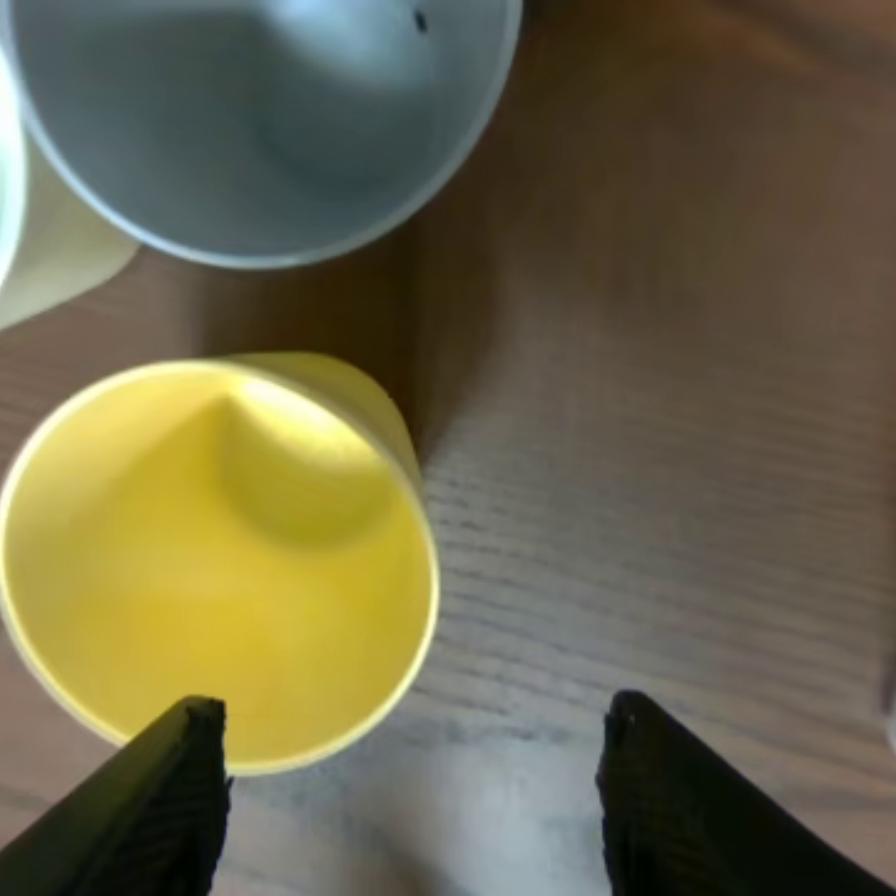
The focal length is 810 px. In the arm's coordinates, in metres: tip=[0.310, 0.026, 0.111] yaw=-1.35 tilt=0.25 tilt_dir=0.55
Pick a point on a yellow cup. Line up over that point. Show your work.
Yellow cup: pixel (215, 556)
Going straight down, the gripper lands at: (430, 472)
Offset right in the picture ≈ -0.052 m
Offset up in the picture ≈ -0.015 m
Picture right, in the arm's axes = (cos(yaw), sin(yaw)) = (cos(-1.35), sin(-1.35)) = (0.219, -0.976)
Picture up, in the arm's axes = (-sin(yaw), cos(yaw)) = (0.976, 0.219)
Move = offset right × picture right + offset up × picture up = -0.052 × (0.219, -0.976) + (-0.015) × (0.976, 0.219) = (-0.026, 0.047) m
New position = tip + move = (0.310, 0.026) + (-0.026, 0.047) = (0.284, 0.073) m
Distance to move = √((-0.026)² + 0.047²) = 0.054 m
Lined up before moving (within 0.02 m)? 0.054 ≥ 0.02, so no
